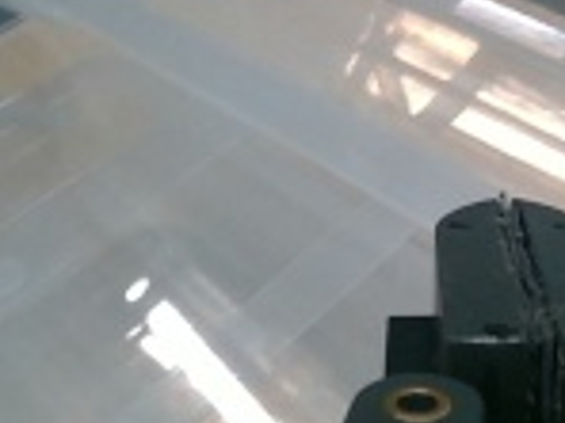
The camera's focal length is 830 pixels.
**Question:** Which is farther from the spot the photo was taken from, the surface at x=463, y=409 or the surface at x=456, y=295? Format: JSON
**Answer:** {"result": "surface at x=456, y=295"}

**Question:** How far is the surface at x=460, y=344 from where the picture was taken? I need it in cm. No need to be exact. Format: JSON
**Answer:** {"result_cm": 8}

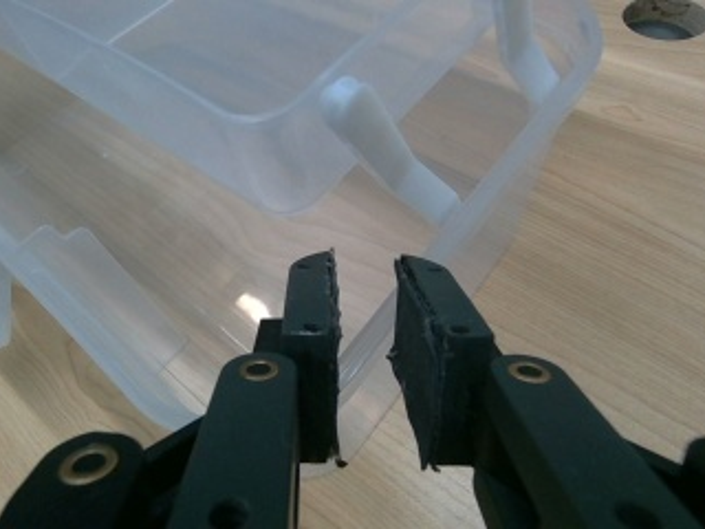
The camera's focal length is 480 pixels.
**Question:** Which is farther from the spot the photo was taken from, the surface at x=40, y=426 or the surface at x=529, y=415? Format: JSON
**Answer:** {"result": "surface at x=40, y=426"}

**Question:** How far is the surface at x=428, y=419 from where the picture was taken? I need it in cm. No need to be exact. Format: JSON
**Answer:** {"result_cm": 8}

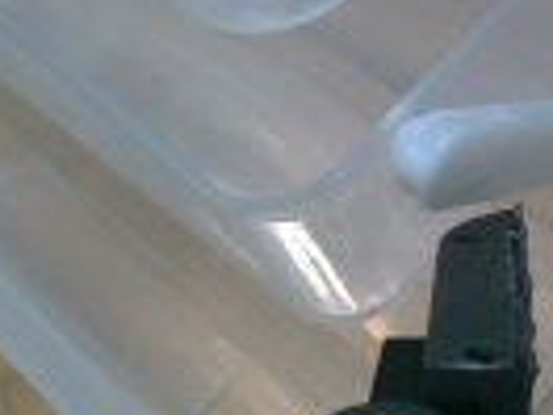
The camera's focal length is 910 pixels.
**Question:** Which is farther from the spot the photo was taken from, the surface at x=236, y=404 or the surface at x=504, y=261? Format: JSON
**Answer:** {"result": "surface at x=236, y=404"}

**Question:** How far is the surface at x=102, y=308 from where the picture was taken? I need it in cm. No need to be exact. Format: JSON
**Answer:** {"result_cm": 26}

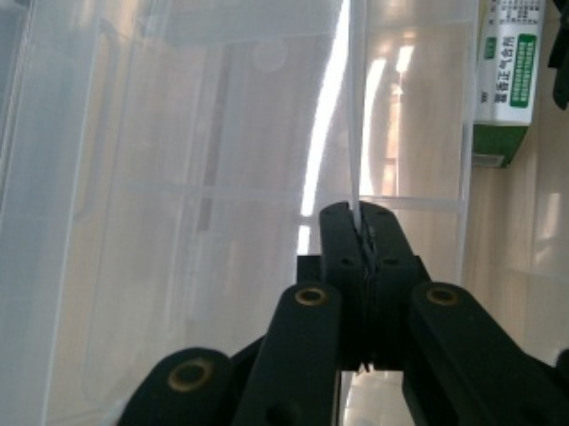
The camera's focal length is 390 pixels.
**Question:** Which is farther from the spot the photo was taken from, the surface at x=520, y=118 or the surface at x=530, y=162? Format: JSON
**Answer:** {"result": "surface at x=530, y=162"}

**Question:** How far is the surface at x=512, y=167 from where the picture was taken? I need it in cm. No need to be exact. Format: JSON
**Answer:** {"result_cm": 25}

